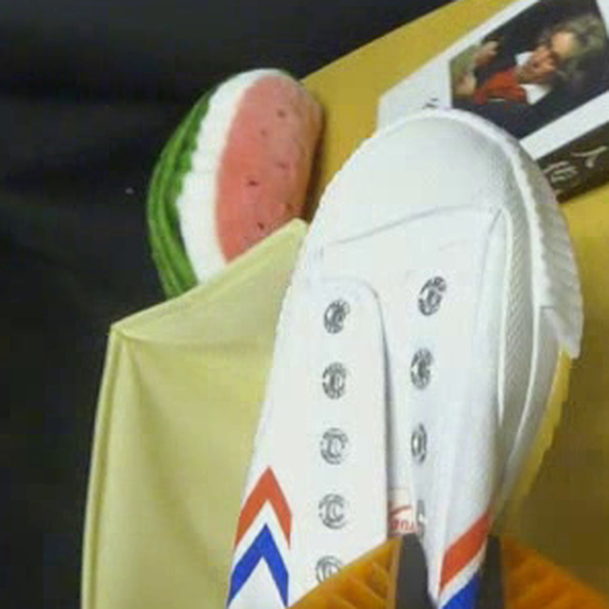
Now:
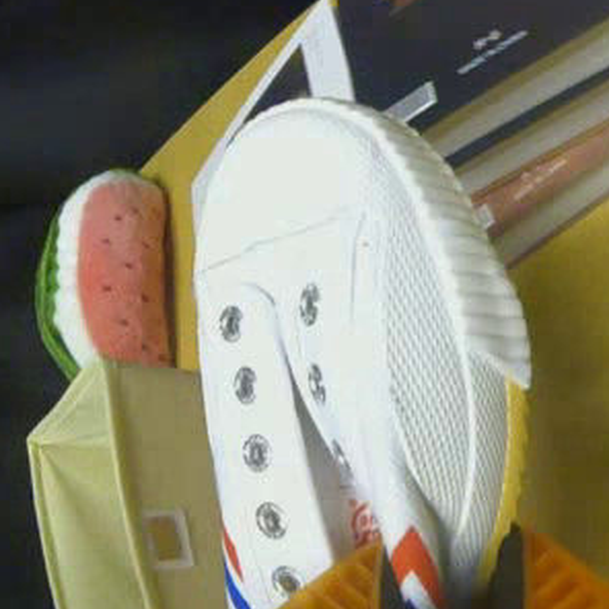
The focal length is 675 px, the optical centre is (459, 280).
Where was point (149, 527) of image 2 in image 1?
hidden
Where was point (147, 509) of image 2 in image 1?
hidden
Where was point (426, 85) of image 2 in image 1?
out of view
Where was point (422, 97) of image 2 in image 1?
out of view
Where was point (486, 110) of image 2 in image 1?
out of view
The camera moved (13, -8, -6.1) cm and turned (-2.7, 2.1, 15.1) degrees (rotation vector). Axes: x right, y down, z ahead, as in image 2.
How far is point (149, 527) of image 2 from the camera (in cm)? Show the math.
In image 1: hidden, so can't triangulate
Depth by eye ≈ 33.0 cm
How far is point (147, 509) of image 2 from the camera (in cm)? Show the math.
In image 1: hidden, so can't triangulate
Depth by eye ≈ 33.7 cm
